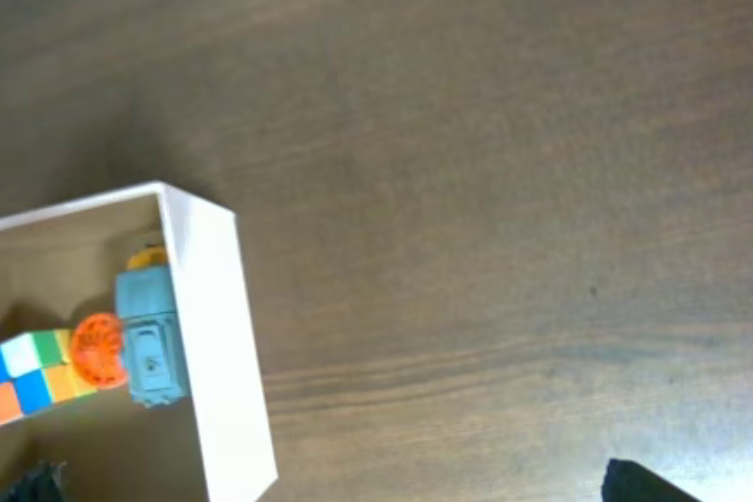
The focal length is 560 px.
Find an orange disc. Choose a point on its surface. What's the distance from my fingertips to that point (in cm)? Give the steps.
Where the fingertips would meet: pixel (319, 497), depth ≈ 9.5 cm
Orange disc: pixel (96, 336), depth ≈ 38.0 cm
Forward = object depth - fingertip depth = 38.0 - 9.5 = 28.5 cm
Right of the fingertips ≈ -15.2 cm
Down from the fingertips ≈ -0.4 cm
Straight-line distance = √(forward² + right² + down²) = √(28.5² + (-15.2)² + (-0.4)²) = 32.3 cm
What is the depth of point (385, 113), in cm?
37.2
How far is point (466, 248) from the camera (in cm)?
36.0
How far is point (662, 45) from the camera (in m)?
0.338
